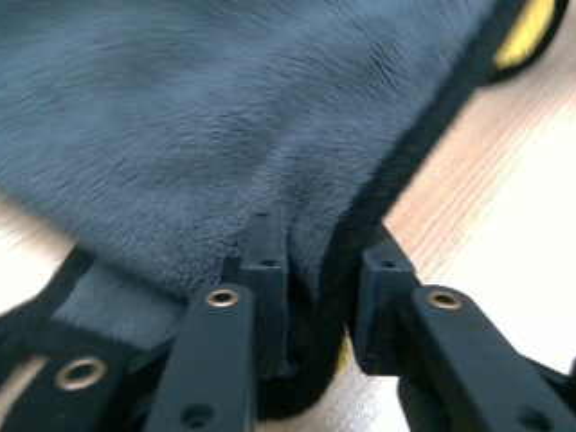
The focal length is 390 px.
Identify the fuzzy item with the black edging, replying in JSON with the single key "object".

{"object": "cloth"}

Quick one: depth of the point at (x=189, y=162) (centimetres)? Leave out the unit.

10.3

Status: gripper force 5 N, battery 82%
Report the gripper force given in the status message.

5 N

Can you tell how far the cloth at pixel (x=164, y=126) is from the camera (centimetres)? Leave out the unit.

10.9

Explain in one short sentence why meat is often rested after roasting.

Resting helps the meat keep its juices when it is sliced.

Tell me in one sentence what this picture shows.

A black robotic gripper is positioned around the edge of a plush blue-grey cloth with black trim and a bit of yellow showing, on a wood-grain surface.

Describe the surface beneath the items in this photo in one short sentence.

It is a light-coloured surface with a wood grain.

